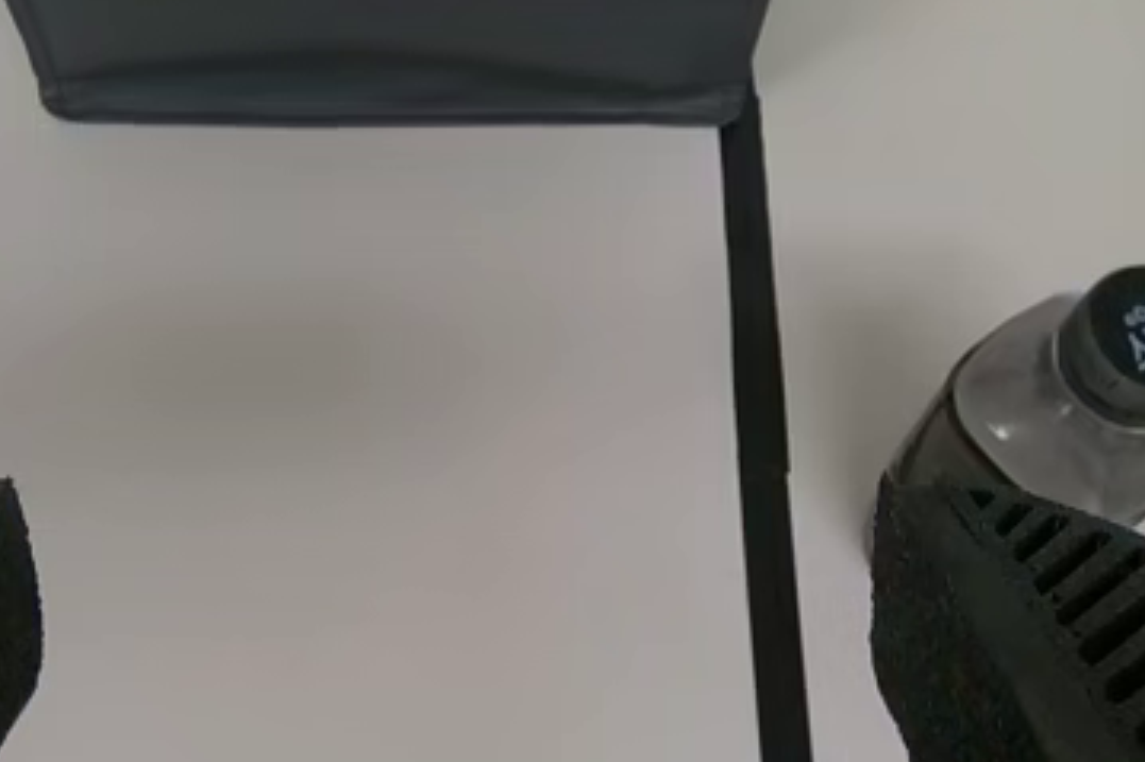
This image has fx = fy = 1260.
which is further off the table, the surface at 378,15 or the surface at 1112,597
The surface at 1112,597.
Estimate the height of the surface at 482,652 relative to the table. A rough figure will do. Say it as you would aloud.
Zero inches.
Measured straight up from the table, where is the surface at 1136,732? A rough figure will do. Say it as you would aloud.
Fourteen inches.
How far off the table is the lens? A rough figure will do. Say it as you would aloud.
Seventeen inches.
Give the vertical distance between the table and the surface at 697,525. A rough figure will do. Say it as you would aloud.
Zero inches.
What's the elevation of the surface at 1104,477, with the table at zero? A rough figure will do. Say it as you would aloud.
Five inches.
